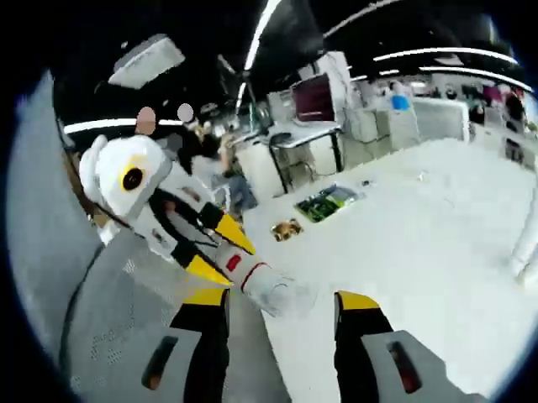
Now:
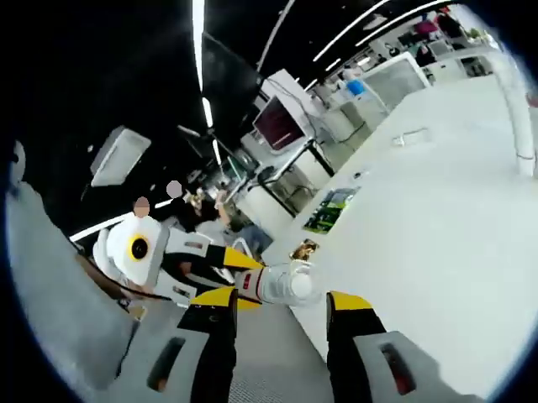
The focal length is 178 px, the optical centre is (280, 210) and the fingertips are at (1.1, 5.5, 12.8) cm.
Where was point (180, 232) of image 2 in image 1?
[181, 172]
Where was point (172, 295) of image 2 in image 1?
[148, 237]
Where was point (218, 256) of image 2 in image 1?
[213, 219]
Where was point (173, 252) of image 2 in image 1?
[166, 191]
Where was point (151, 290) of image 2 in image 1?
[128, 221]
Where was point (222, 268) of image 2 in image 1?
[209, 228]
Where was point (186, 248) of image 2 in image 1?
[182, 193]
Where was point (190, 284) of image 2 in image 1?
[171, 233]
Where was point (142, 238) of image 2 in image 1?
[139, 169]
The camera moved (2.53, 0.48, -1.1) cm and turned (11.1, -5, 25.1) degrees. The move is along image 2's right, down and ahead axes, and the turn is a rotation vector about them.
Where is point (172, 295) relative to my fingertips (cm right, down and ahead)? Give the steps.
Match in image 1: (148, 237)
Lens distortion: too large to triangulate
Estimated depth ≈ 15.5 cm
Right of the camera ≈ -11.9 cm
Down from the camera ≈ 9.5 cm
Offset = (right, down, depth) − fingertips = (-11.9, 9.5, 15.5) − (1.1, 5.5, 12.8) = (-13.0, 4.0, 2.7) cm
If I closed now, would that point be between the fingertips? no
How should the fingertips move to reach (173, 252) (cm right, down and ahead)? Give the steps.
Match in image 1: (166, 191)
Lens distortion: noticeable, but triangulation still works here
Corrected for the turn = (166, 191) rotated by (-11.1, 5, -25.1) degrees = (194, 270)
Parallax in x = 194 − 173 = 21 px
Pixels from centre = 194 − 280 = -86 px
Depth = (focal length × move right − pixels from centre × move ahead) ÷ parallax = (178 × 2.53 − (-86) × (-1.1)) ÷ 21 = (450.34 − 94.6) ÷ 21 = 355.74 ÷ 21 = 16.9 cm
Right of the camera ≈ -11.8 cm
Down from the camera ≈ 4.6 cm
Offset = (right, down, depth) − fingertips = (-11.8, 4.6, 16.9) − (1.1, 5.5, 12.8) = (-12.9, -0.9, 4.1) cm
If I closed now, would that point be between the fingertips? no
